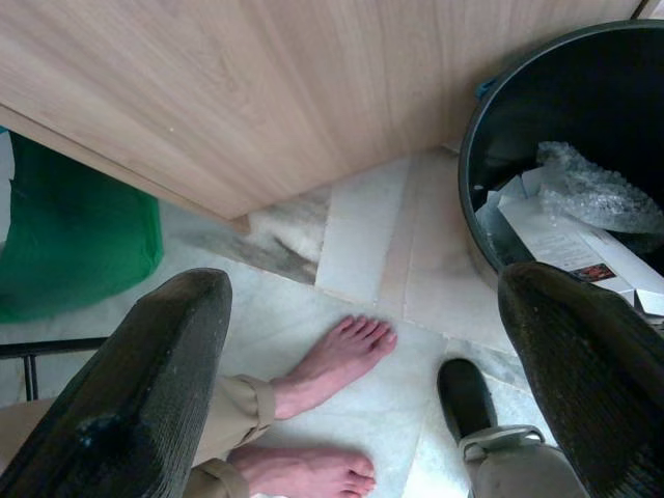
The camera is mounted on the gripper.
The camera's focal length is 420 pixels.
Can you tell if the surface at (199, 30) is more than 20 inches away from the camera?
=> nope
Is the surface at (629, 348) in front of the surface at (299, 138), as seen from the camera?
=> yep
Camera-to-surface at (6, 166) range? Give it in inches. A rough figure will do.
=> 22 inches
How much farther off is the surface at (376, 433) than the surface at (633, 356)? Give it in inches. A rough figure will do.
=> 22 inches
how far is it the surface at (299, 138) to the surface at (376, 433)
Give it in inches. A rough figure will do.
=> 17 inches
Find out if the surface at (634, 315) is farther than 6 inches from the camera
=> nope
